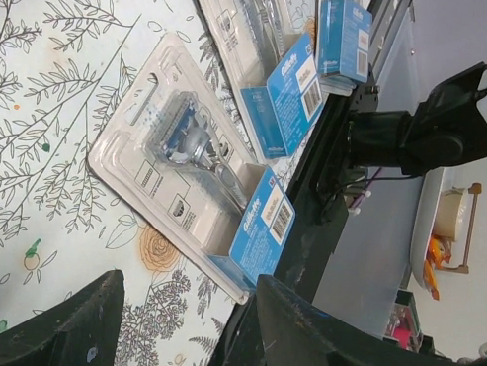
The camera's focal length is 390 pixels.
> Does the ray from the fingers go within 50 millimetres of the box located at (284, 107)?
No.
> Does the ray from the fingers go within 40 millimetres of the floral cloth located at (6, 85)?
No.
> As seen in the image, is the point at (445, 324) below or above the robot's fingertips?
In the image, the point at (445, 324) is below the robot's fingertips.
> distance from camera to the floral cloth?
The picture puts the floral cloth at a depth of 168 millimetres.
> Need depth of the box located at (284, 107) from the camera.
The distance between the camera and the box located at (284, 107) comes out to 304 millimetres.
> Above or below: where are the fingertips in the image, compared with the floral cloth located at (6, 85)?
The fingertips appear below the floral cloth located at (6, 85) in the image.
